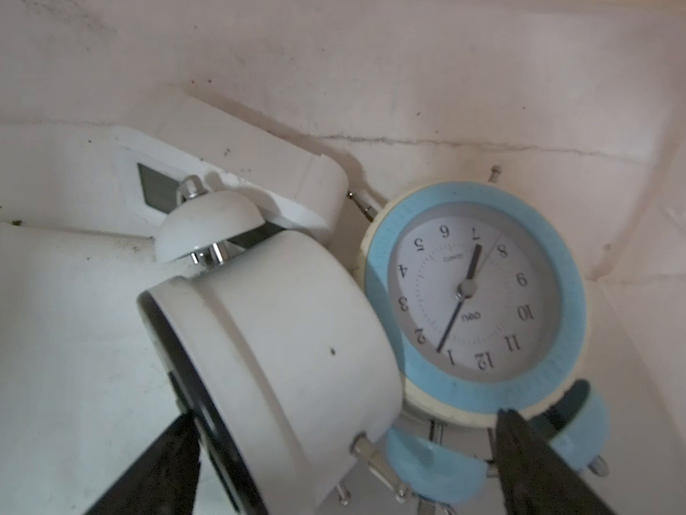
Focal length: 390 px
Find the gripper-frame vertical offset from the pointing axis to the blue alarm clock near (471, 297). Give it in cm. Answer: 0.2 cm up
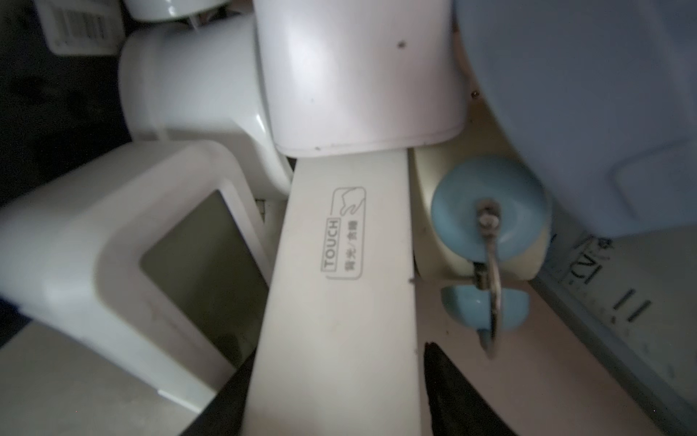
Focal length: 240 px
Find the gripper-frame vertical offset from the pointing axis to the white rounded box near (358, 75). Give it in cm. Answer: 9.0 cm up
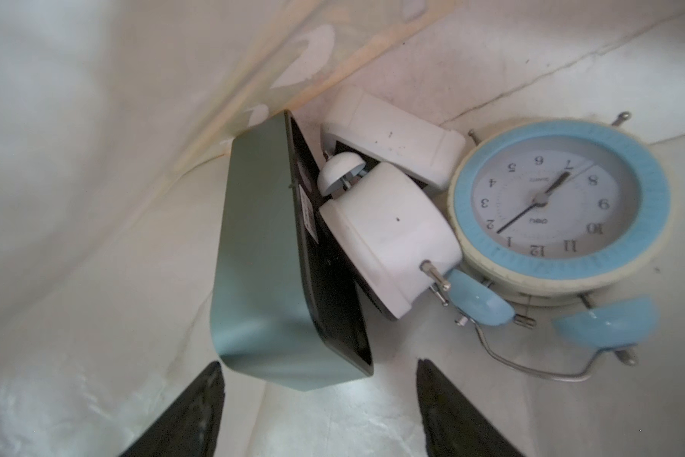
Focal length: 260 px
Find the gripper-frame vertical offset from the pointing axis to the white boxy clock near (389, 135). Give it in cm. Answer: 6.6 cm up
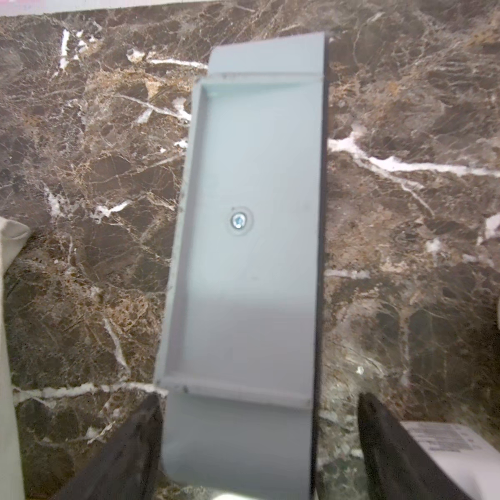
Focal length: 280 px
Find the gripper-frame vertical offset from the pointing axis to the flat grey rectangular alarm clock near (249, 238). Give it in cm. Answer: 5.6 cm up
